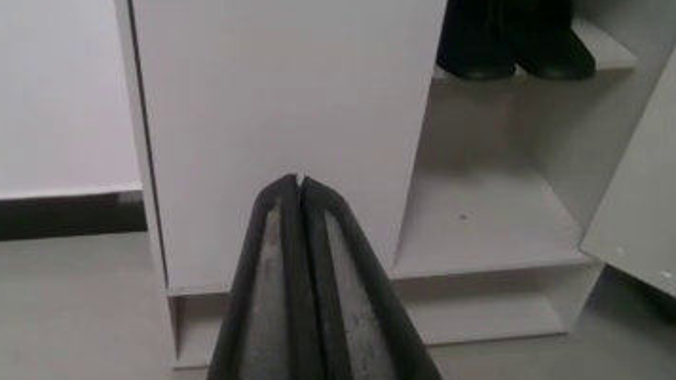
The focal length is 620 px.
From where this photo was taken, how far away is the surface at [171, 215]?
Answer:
521 millimeters
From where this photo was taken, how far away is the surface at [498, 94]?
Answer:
840 millimeters
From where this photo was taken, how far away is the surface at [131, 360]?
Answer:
682 millimeters
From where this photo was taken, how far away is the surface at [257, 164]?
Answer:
515 millimeters
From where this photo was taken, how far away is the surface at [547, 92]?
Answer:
780 millimeters
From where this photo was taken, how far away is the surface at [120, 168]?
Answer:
782 millimeters
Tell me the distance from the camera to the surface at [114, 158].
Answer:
773 millimeters
